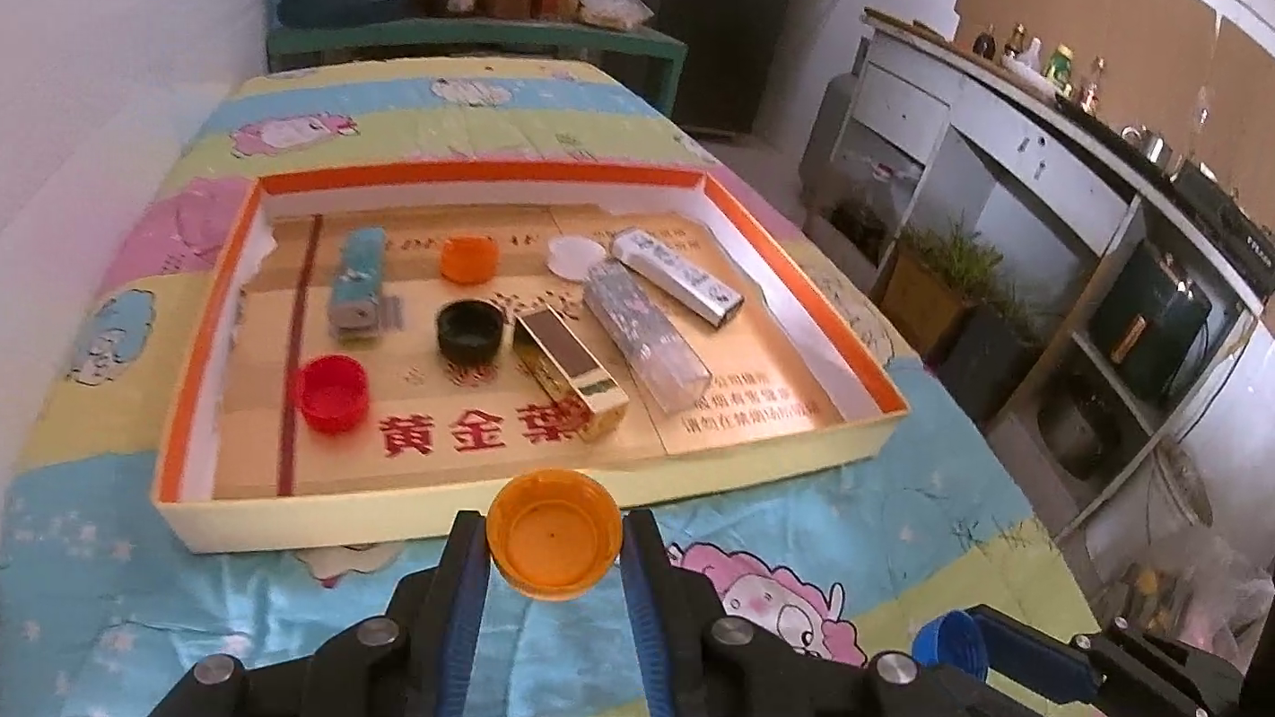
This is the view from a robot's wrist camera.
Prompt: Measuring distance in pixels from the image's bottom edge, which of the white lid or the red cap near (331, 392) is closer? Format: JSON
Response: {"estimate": "the red cap"}

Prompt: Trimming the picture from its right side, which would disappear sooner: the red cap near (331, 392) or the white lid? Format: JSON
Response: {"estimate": "the white lid"}

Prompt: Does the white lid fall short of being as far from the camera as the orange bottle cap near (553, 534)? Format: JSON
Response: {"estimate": "no"}

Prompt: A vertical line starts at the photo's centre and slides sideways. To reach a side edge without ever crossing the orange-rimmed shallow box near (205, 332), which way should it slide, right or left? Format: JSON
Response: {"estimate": "right"}

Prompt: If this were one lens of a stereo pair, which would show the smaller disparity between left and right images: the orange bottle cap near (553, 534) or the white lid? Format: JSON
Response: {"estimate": "the white lid"}

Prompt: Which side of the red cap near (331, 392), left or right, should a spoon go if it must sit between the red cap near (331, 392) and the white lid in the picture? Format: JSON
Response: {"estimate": "right"}

